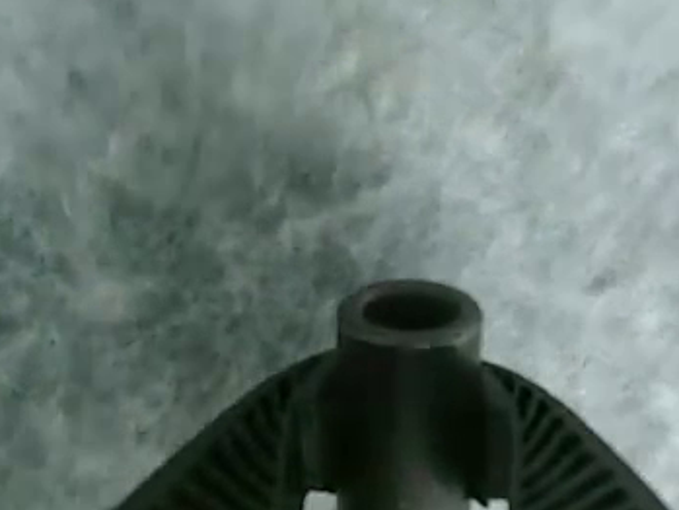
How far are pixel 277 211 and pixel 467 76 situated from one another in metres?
0.047

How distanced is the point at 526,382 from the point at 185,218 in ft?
0.228

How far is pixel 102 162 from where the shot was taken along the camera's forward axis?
0.514ft

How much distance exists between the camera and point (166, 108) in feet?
0.525

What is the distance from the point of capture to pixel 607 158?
0.571ft

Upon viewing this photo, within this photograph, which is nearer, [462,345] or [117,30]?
[462,345]

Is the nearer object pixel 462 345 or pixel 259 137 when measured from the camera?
pixel 462 345

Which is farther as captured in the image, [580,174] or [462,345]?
[580,174]

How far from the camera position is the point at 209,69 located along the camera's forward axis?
0.163m

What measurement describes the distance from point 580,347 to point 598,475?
7.0 centimetres

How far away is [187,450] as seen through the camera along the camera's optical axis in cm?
10.3

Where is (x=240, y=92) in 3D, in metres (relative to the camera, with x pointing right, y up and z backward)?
(-0.018, 0.030, -0.163)

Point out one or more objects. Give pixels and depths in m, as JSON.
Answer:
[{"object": "dark sleeve", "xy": [407, 335], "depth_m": 0.107}]

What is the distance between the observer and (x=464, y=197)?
167 millimetres

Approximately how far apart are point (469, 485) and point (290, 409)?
0.084ft

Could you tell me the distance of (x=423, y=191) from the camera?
16.5 cm

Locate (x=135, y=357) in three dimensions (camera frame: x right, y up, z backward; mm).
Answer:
(-33, -17, -151)

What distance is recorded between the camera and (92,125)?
6.20 inches
